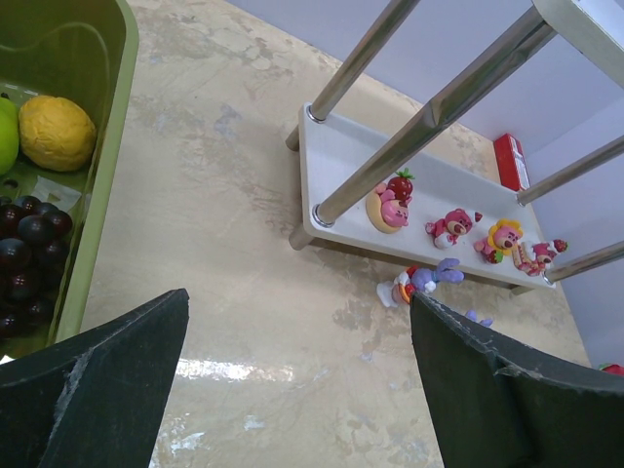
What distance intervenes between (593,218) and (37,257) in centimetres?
99.3

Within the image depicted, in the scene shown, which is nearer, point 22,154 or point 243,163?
point 22,154

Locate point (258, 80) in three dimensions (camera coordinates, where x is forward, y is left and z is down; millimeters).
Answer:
(579, 91, -240)

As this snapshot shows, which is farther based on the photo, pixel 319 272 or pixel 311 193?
pixel 319 272

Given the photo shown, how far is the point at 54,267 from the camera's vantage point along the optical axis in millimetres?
274

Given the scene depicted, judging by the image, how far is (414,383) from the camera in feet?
1.578

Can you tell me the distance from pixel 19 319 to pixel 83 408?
237mm

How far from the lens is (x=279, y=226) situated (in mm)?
477

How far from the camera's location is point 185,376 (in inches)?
13.55

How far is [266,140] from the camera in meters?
0.531

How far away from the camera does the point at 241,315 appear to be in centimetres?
39.9

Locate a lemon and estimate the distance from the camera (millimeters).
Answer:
[58, 132], 302 millimeters

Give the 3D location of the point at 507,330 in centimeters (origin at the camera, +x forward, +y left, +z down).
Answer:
(63.6, -31.9, 15.6)

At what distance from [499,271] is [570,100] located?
1.777ft

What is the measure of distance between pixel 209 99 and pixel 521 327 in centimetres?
62.8

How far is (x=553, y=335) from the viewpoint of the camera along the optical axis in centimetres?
70.6

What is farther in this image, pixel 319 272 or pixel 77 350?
pixel 319 272

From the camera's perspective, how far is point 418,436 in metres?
0.450
